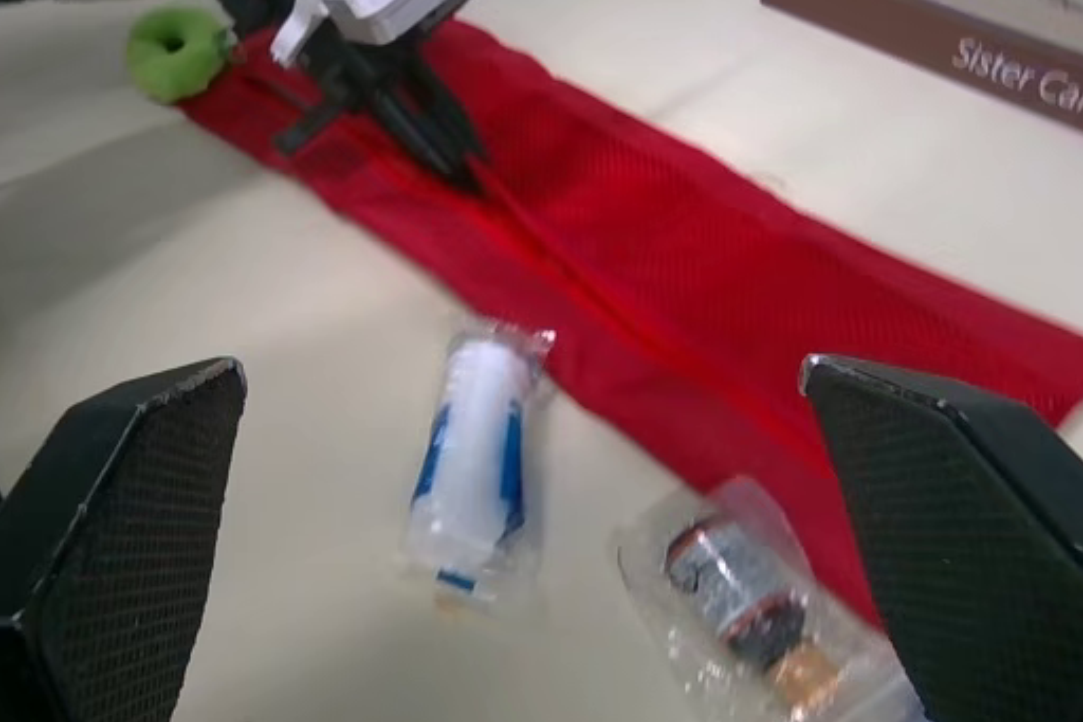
gripper aperture needed for the green roll at (174, 47)?

roughly 54 millimeters

check: width of the small bottle at (730, 576) < 51 millimeters? Yes or no?

yes

